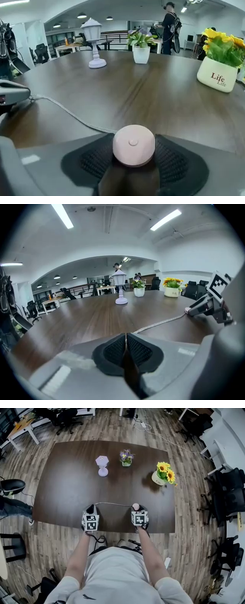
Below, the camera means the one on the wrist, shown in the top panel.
<question>Is the camera closer to the surface at (123, 104) than to the round pink tape measure @ (133, 144)?</question>
<answer>no</answer>
<question>Give the depth of the surface at (103, 96) relative to the camera.</question>
<answer>about 20.0 centimeters</answer>
<question>Please compare the surface at (118, 144) and the surface at (171, 115) and say which is nearer to the camera.</question>
<answer>the surface at (118, 144)</answer>
<question>Estimate depth: the surface at (117, 121).</question>
<answer>about 14.2 centimeters</answer>
<question>Is it the surface at (137, 135) or the surface at (67, 69) that's closer to the camera?</question>
<answer>the surface at (137, 135)</answer>
<question>Please give distance of the round pink tape measure @ (133, 144) from the surface at (103, 96).</question>
<answer>about 13.2 centimeters</answer>
